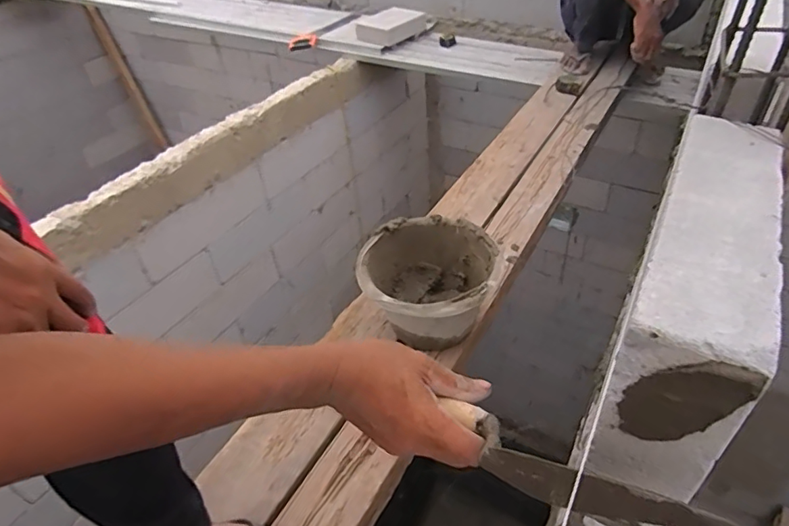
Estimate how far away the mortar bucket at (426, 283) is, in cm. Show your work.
Opposite edges: (354, 271), (494, 271)
True span ≈ 26.3 cm
Apparent span = 494 - 354 = 140 px
Focal length ≈ 520 px
Distance = focal length × true span / apparent span = 520 × 26.3 / 140 = 97.7 cm
